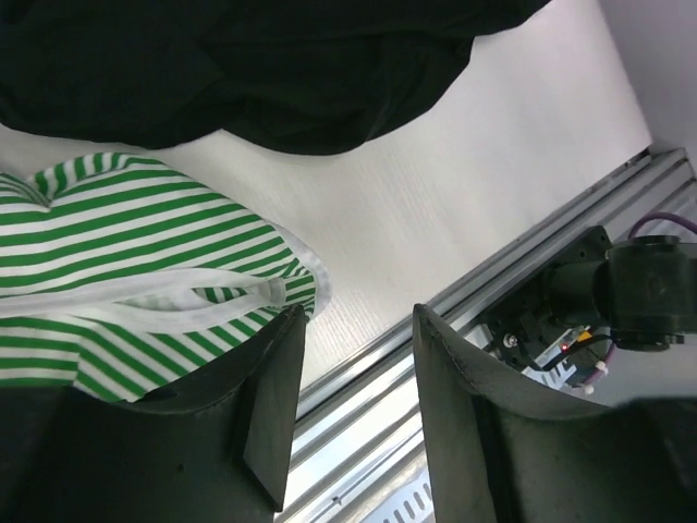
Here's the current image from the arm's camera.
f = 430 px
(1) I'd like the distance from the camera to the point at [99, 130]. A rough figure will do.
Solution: 25 centimeters or so.
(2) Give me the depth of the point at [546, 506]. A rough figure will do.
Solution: Its depth is about 5 centimeters.
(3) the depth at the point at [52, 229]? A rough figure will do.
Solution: Roughly 20 centimeters.
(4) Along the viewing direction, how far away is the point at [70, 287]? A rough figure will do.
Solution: Around 20 centimeters.
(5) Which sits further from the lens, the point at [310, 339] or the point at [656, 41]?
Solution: The point at [656, 41] is the more distant one.
